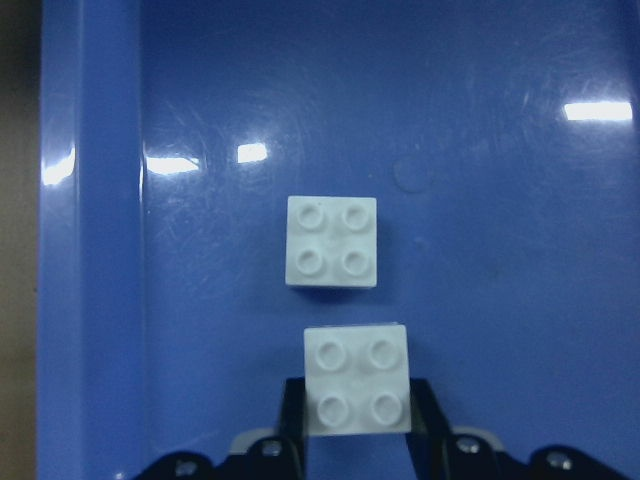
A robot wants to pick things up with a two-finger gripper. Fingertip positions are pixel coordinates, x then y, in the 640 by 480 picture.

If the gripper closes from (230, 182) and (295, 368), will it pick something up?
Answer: No

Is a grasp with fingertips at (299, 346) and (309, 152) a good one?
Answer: Yes

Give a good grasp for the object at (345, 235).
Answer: [[259, 245], [400, 247]]

